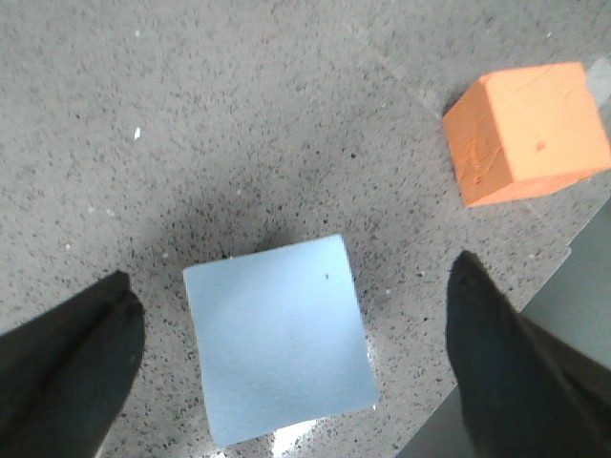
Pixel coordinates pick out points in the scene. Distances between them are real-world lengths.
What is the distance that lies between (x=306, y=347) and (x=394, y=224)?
0.153 m

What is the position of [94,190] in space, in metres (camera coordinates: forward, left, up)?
(0.283, 0.127, 0.011)

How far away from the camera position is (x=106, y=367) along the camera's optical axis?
3.32 inches

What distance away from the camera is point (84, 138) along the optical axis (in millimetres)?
290

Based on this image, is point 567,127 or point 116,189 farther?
point 116,189

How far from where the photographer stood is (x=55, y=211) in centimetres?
27.8

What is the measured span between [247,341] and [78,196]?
0.581 feet

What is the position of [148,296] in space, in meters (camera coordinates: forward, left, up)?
(0.272, 0.091, -0.051)

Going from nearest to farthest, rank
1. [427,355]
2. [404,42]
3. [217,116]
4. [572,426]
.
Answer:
[572,426], [427,355], [217,116], [404,42]

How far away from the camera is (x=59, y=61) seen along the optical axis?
0.984 feet

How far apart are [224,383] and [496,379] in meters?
0.096

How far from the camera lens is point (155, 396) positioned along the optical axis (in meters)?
0.260

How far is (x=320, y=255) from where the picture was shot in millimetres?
167

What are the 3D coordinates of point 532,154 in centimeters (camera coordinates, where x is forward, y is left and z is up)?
(25.0, -12.0, 2.8)

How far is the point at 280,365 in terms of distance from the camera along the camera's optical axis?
157 millimetres

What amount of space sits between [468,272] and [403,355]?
0.634 ft

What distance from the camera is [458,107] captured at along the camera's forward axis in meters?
0.290

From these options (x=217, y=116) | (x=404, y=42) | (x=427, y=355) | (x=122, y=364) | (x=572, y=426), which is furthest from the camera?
(x=404, y=42)

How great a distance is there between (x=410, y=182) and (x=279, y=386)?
18.3 cm

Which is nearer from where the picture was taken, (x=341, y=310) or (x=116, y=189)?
(x=341, y=310)

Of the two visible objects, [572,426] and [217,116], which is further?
[217,116]

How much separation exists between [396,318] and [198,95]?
7.40 inches

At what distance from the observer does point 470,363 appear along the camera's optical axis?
0.312ft
